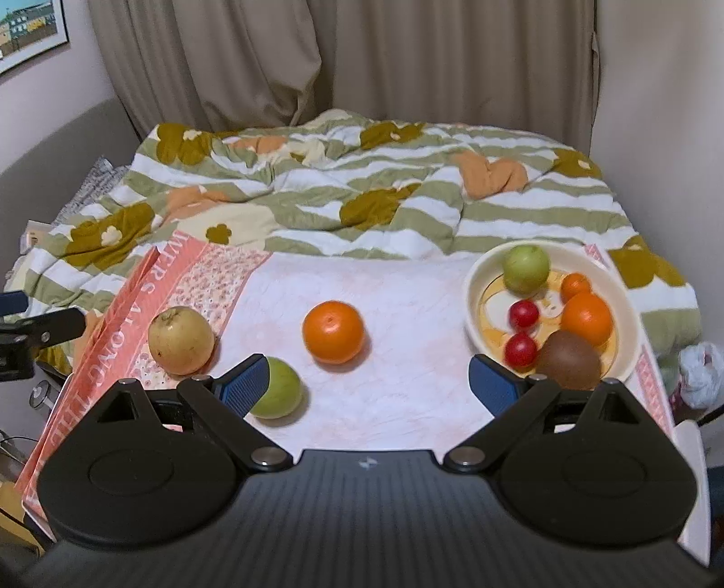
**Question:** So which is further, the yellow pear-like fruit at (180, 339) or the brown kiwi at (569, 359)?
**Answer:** the yellow pear-like fruit

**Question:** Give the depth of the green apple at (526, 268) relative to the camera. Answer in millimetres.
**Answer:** about 319 millimetres

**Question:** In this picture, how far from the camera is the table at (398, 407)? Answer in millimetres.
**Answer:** about 276 millimetres

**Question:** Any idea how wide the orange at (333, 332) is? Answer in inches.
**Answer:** about 2.2 inches

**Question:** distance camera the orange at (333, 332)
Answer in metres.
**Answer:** about 0.290 metres

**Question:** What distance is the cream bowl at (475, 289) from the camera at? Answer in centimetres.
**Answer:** about 33.5 centimetres

